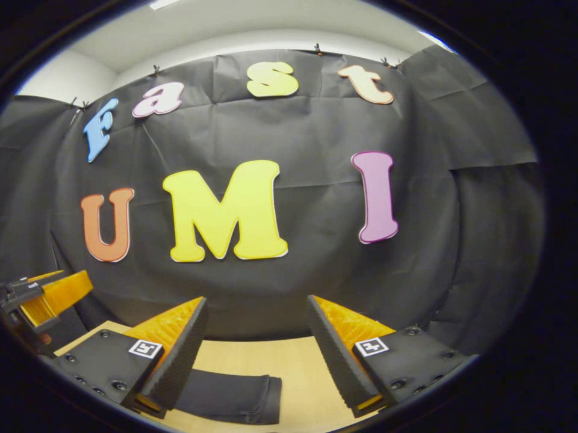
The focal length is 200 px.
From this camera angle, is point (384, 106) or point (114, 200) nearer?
point (114, 200)

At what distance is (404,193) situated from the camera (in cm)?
59.9

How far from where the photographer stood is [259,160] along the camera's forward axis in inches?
23.87

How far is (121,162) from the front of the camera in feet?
1.788

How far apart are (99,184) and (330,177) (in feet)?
3.140

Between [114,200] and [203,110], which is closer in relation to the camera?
[114,200]

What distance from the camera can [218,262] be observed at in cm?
56.5

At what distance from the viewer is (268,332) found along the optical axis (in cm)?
57.5

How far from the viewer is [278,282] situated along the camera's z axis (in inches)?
22.59

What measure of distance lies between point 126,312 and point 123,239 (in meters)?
0.355

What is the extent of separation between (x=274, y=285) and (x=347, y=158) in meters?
0.532

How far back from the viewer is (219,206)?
0.583 m

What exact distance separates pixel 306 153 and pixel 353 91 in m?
0.463

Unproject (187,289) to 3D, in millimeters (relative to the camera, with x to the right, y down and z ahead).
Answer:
(-332, 282, 539)

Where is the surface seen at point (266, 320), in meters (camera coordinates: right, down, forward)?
(-0.063, 0.400, 0.567)

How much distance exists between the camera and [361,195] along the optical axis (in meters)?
0.592

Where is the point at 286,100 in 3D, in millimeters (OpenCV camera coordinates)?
(14, -537, 656)

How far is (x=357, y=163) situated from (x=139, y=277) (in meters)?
0.879

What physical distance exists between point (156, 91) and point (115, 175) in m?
0.533

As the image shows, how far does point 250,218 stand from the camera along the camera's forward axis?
0.585m
